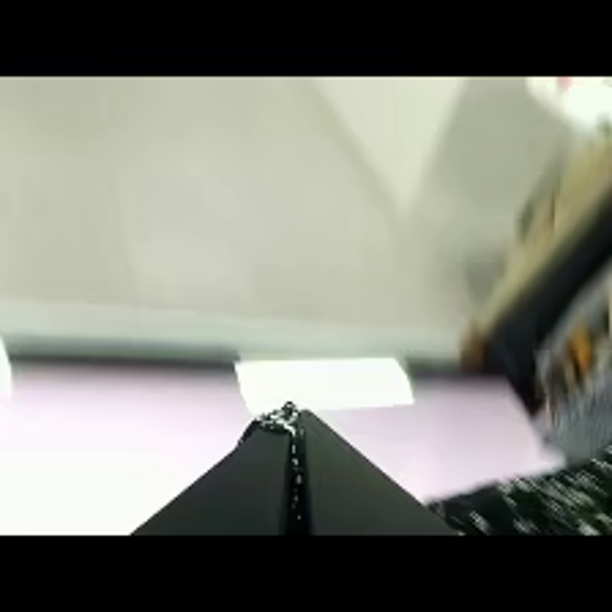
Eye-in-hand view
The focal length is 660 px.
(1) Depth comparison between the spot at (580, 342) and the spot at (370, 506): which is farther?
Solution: The spot at (580, 342).
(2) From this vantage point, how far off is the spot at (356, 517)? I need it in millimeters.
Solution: 112 millimetres.
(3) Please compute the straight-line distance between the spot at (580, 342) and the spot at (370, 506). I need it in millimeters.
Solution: 1069 millimetres.
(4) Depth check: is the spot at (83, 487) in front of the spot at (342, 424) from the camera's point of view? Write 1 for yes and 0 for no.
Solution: 1
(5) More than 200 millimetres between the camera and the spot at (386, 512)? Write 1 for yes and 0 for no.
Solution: 0
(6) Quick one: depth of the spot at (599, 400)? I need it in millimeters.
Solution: 1023 millimetres.
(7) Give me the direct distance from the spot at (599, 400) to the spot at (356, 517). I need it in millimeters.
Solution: 1033 millimetres.
